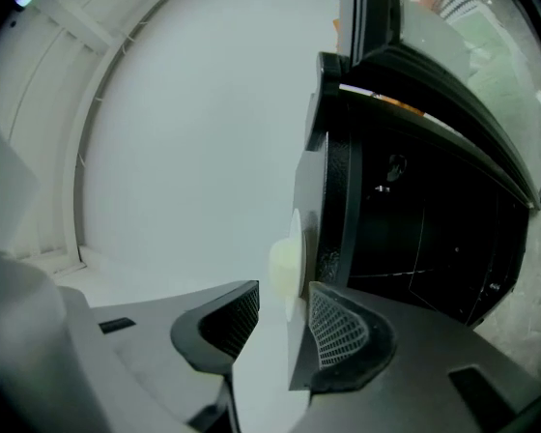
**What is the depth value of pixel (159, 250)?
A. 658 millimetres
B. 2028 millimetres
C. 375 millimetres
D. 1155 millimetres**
A. 658 millimetres

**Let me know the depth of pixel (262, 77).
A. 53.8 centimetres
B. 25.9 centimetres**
A. 53.8 centimetres

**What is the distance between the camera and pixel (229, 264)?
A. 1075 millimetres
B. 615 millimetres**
B. 615 millimetres

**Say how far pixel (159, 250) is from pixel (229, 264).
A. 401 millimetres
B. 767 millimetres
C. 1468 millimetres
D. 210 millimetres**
A. 401 millimetres

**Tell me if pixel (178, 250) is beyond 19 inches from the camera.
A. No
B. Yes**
B. Yes

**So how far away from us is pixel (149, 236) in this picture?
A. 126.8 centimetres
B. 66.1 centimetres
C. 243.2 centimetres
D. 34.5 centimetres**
B. 66.1 centimetres

